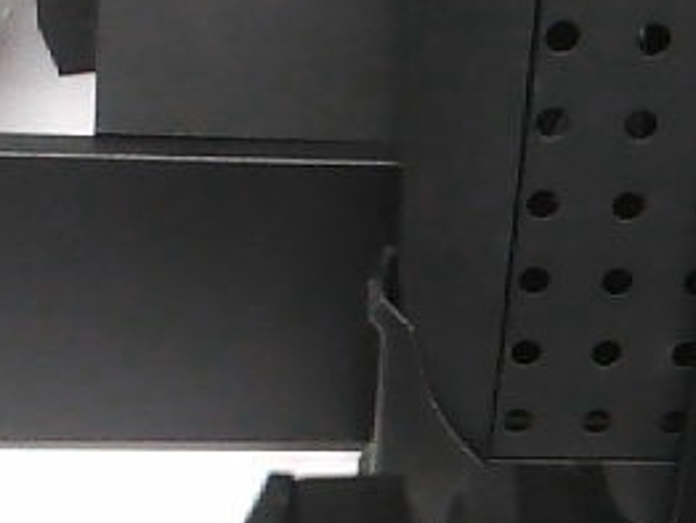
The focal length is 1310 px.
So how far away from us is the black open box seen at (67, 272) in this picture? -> 28.3 cm
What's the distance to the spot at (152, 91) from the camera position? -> 27.8 cm
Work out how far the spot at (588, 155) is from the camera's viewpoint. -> 23.5 cm
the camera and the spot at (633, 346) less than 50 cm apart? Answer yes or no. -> Yes
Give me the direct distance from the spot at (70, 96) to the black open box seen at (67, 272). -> 17.7 cm
